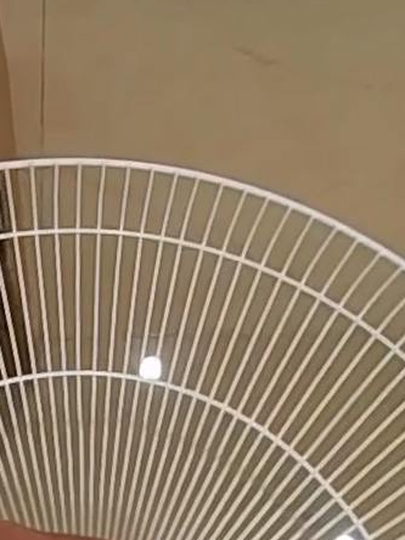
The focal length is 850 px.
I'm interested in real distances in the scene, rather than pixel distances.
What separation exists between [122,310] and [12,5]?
4.243 ft

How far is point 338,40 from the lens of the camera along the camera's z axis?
1.510 m

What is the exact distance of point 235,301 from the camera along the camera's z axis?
0.413 m

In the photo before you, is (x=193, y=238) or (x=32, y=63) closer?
(x=193, y=238)

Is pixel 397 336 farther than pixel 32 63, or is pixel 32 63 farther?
pixel 32 63

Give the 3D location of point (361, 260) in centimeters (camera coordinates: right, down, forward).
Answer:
(7.0, -0.5, 38.9)

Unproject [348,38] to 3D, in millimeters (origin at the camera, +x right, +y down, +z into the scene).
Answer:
(257, -410, 1512)

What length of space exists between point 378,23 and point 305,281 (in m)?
1.221

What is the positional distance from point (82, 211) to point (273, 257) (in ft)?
0.298

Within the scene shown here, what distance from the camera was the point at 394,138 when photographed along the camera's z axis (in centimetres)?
144.9

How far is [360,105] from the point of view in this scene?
1.472 m

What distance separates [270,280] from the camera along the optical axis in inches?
15.98

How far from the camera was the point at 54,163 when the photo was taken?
1.236 feet

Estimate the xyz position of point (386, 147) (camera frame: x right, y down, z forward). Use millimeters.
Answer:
(305, -205, 1450)

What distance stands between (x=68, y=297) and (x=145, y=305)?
0.037m

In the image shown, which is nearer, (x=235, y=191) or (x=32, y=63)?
(x=235, y=191)

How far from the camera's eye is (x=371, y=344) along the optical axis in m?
0.403

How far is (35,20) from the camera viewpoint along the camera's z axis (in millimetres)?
1573

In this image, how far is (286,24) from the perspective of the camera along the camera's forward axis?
4.972 ft

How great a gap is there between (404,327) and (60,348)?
161mm

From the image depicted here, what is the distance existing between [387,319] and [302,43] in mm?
1185
